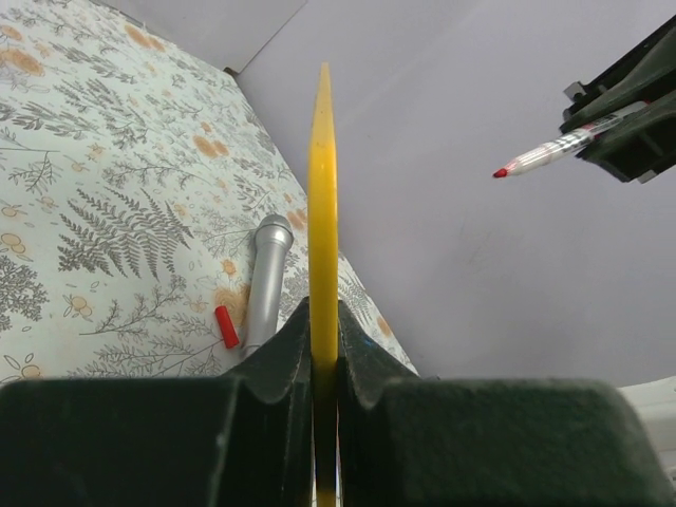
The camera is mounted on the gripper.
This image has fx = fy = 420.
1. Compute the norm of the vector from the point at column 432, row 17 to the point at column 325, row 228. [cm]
78.7
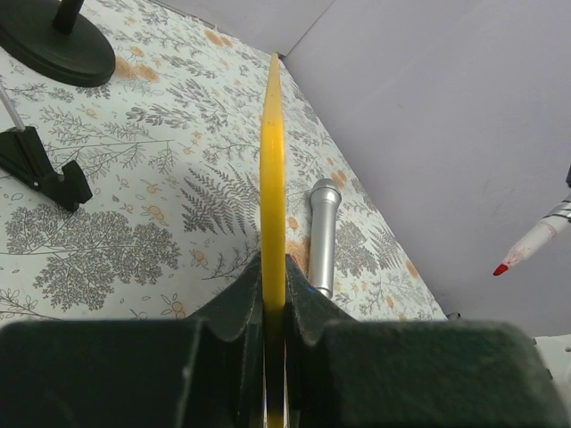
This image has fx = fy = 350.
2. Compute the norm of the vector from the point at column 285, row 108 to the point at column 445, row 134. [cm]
33.4
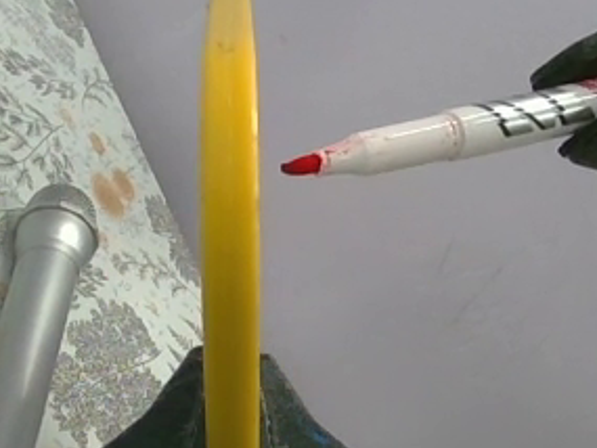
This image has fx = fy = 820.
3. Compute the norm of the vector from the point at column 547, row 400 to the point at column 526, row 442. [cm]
4.0
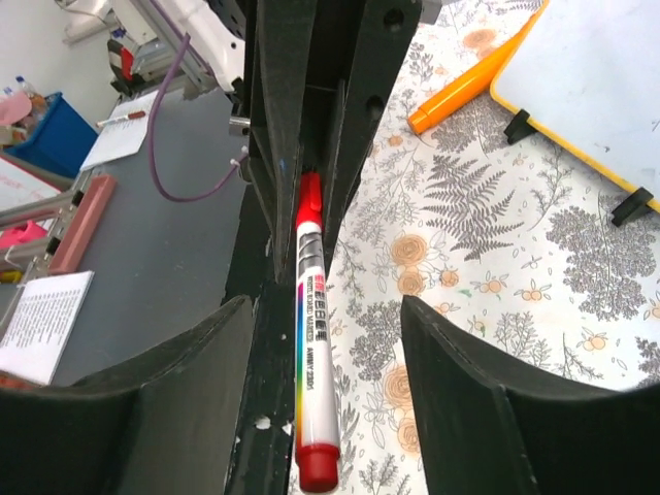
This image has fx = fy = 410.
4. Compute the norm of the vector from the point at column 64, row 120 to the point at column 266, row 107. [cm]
251.9
